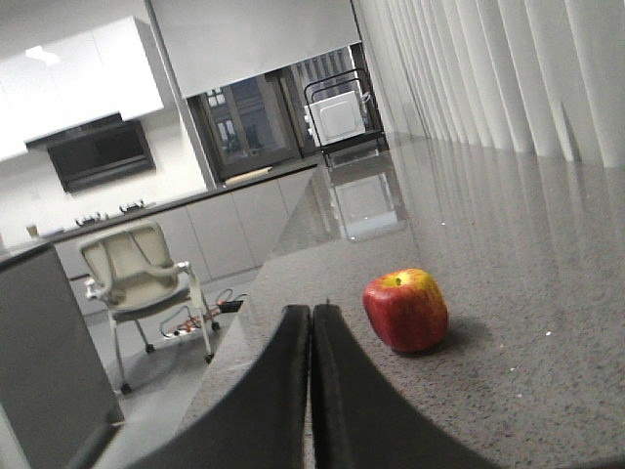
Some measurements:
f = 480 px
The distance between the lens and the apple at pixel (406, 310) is 40.5 centimeters.
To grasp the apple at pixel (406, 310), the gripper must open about 6.6 centimeters.
